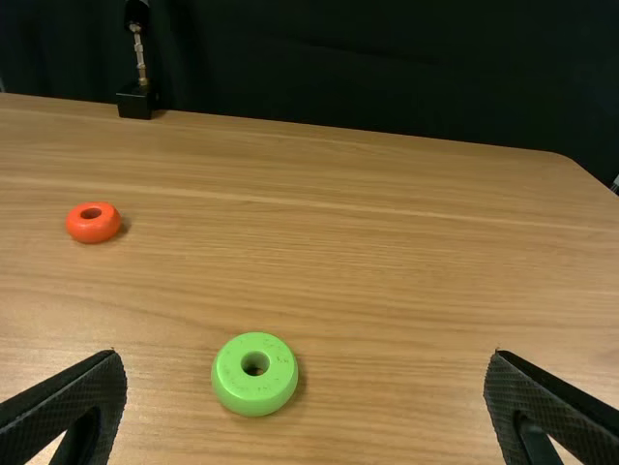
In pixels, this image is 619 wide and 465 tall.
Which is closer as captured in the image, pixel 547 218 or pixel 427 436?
pixel 427 436

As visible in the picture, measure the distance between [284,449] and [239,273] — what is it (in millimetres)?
146

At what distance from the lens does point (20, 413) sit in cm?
6.3

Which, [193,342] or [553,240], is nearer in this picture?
[193,342]

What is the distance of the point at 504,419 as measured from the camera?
0.085m

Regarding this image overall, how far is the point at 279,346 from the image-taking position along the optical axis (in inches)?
9.50

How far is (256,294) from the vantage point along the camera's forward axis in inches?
11.87

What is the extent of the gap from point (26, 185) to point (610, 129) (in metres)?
0.842

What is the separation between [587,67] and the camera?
0.570m

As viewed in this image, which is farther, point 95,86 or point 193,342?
point 95,86

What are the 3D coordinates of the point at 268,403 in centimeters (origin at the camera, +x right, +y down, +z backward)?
(-2.0, 9.7, -21.5)

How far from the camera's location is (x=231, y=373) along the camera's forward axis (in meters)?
0.222

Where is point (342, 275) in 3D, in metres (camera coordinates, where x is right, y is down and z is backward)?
(0.035, 0.036, -0.331)

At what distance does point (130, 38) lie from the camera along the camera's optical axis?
1.817 feet

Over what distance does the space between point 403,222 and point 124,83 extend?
1.597ft

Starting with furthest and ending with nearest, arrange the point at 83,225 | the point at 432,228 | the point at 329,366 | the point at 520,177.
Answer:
the point at 520,177, the point at 432,228, the point at 83,225, the point at 329,366

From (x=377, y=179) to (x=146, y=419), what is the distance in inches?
14.49

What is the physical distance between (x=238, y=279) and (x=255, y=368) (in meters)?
0.093

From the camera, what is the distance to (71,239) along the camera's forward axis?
0.329 m

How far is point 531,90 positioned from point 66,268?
2.224ft

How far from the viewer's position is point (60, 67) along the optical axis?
0.575 m

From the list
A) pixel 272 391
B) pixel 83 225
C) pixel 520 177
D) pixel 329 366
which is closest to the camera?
pixel 272 391

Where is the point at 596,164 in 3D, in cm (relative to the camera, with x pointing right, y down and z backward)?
(51.5, -12.3, -65.3)
